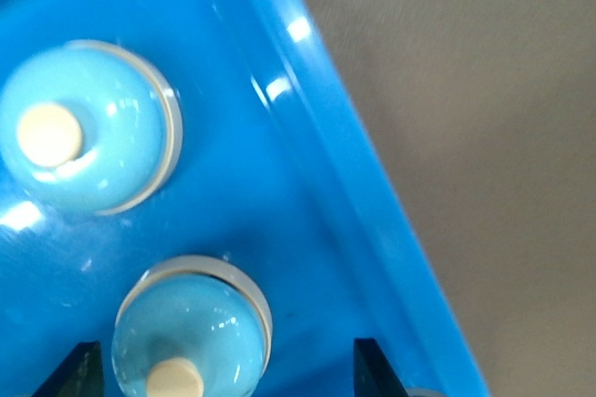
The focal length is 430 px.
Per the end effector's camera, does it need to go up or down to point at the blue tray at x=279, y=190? Up from the camera's view.
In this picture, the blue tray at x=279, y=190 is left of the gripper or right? Confirmed: right.
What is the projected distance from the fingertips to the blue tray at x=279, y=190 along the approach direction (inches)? 0.6 inches ahead.
